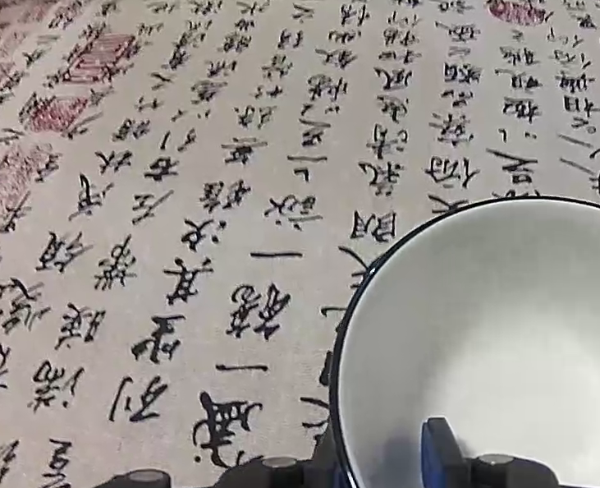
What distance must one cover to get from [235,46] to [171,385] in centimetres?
23.0

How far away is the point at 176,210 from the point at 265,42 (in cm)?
15.0

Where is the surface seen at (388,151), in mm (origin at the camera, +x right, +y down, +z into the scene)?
(42, -44, 288)

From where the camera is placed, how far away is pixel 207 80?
0.340 meters

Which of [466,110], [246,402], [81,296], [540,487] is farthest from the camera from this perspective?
[466,110]

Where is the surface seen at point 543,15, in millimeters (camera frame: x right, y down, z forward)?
(168, -166, 391)

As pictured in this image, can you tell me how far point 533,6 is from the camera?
401 mm

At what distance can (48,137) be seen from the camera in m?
0.314

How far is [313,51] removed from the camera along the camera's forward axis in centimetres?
35.6

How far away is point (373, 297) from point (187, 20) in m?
0.314

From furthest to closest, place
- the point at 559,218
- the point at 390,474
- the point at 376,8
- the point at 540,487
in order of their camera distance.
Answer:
the point at 376,8 → the point at 559,218 → the point at 390,474 → the point at 540,487

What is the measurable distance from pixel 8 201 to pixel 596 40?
14.72 inches

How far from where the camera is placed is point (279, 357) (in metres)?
0.215

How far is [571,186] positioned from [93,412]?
0.751 ft

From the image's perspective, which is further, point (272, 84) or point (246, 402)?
point (272, 84)

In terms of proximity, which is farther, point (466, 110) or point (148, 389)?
point (466, 110)

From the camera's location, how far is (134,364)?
8.54 inches

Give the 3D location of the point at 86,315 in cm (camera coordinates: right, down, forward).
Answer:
(-8.5, 2.7, 23.3)

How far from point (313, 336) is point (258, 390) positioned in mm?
29

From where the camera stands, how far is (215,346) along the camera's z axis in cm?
22.1

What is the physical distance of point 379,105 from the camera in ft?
1.032

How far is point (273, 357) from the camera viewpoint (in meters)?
0.216

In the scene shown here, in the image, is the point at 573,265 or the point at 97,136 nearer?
the point at 573,265
